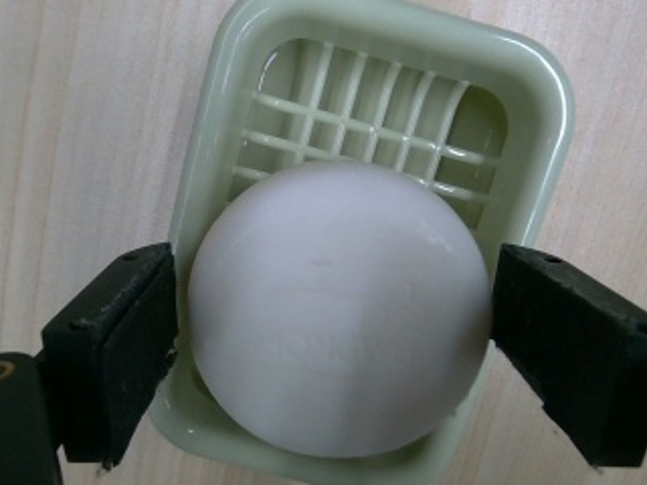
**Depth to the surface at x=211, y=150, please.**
10.0cm.

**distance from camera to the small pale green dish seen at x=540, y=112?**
10.1cm.

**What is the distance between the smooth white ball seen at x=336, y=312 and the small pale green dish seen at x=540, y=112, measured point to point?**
6.8cm.

